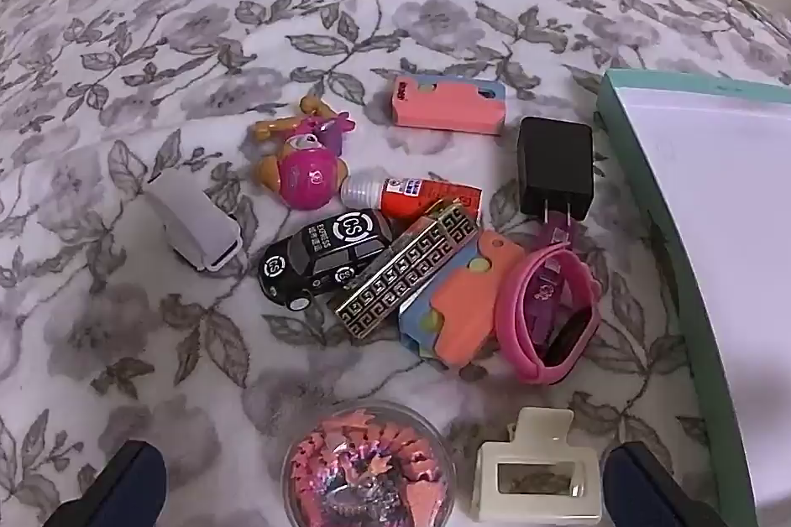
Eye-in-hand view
To keep the black charger plug from colliding with the black toy car, which sideways direction in the image should it not be moved, right or left? Left
If the arm reached for the image centre instead of the white oblong block at [196, 220], which way would it need to shift to reach the white oblong block at [196, 220], left or right? Left
If the gold patterned bar were slid straight toward the white oblong block at [196, 220], would it move left or right across the image? Left
If a cursor moved straight across the picture from left to right, would it pass the black charger plug before the pink figure toy? No
